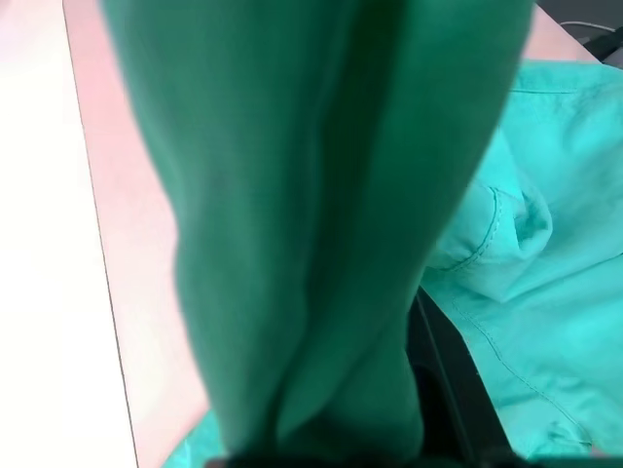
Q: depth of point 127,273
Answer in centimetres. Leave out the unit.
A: 29
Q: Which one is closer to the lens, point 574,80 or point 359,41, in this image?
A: point 359,41
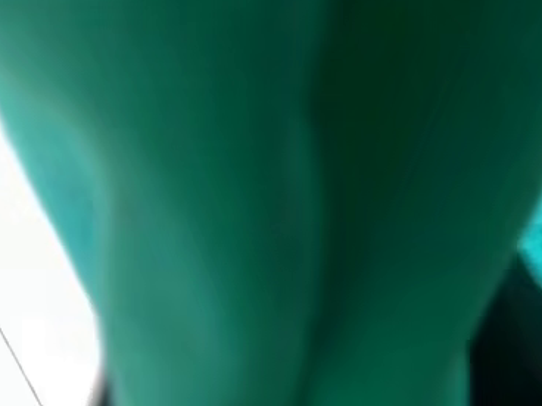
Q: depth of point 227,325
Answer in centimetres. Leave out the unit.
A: 6
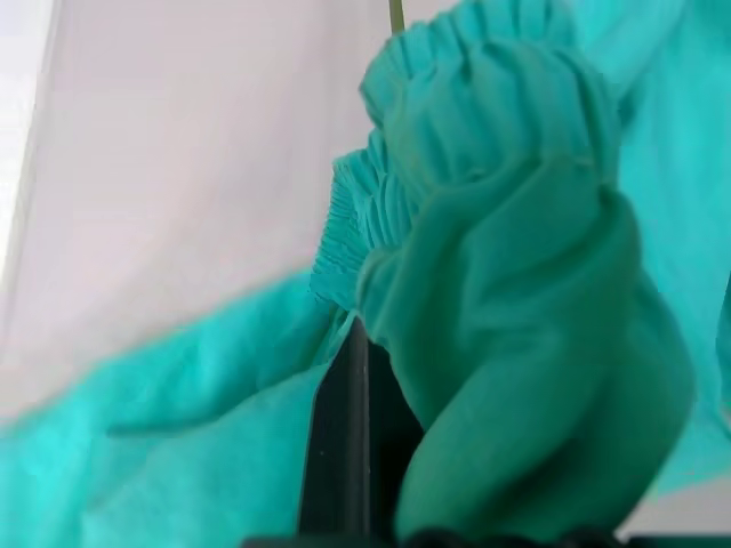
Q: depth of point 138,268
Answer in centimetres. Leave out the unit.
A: 22
